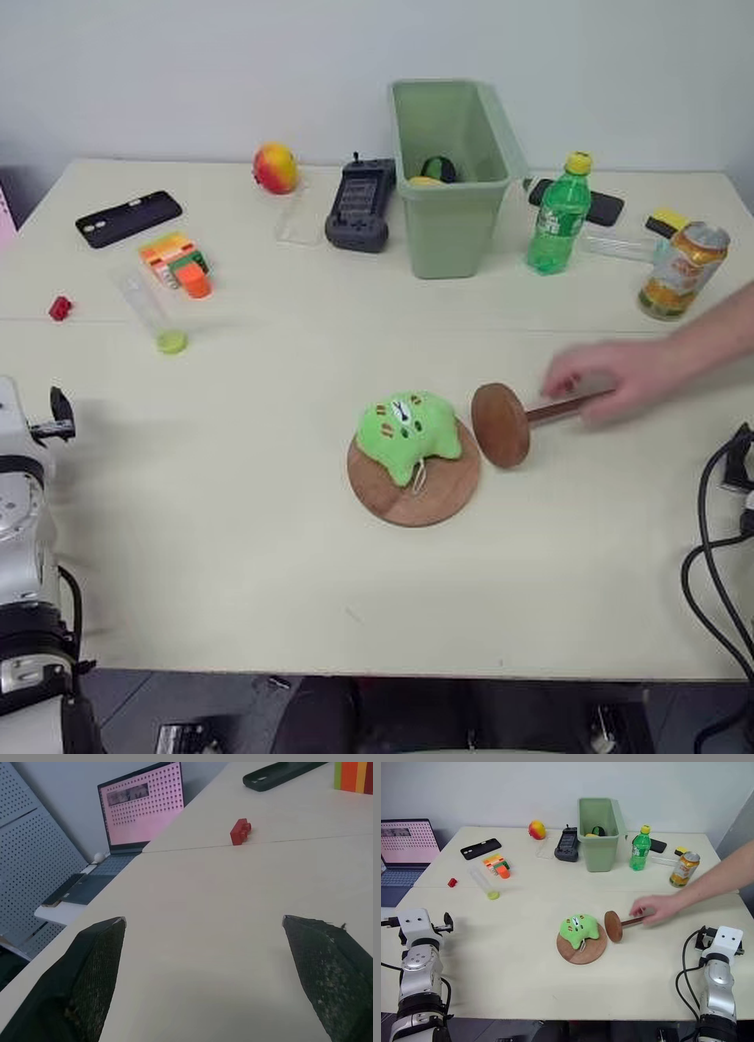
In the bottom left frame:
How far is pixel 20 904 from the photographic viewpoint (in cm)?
91.2

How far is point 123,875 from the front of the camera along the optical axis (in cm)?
35.2

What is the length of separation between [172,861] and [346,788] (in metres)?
0.248

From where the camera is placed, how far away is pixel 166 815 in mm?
791

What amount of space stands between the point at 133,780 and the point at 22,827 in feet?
1.613

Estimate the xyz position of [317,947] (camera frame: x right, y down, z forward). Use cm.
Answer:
(4.4, 1.4, 7.6)

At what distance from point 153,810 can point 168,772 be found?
0.445ft

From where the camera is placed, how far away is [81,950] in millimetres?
67

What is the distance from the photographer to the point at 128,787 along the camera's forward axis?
804 mm

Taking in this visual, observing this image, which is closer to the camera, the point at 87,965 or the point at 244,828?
the point at 87,965

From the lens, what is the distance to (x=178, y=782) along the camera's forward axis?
2.344 ft

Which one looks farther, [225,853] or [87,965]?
[225,853]

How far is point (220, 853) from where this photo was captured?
11.52 inches

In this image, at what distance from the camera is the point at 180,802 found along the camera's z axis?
74.3cm

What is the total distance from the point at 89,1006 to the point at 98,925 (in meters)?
0.029

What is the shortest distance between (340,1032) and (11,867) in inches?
43.38

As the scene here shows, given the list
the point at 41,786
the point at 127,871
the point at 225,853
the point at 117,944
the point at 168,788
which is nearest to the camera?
the point at 117,944

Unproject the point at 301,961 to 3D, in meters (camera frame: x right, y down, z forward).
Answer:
(0.044, 0.022, 0.087)

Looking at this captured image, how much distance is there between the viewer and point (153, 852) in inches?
14.74

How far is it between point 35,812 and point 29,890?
0.321m

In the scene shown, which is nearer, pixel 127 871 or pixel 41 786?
pixel 127 871

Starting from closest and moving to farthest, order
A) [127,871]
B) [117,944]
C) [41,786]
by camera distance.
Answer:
[117,944] → [127,871] → [41,786]

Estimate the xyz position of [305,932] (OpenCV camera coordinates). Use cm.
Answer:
(4.4, 1.0, 8.3)
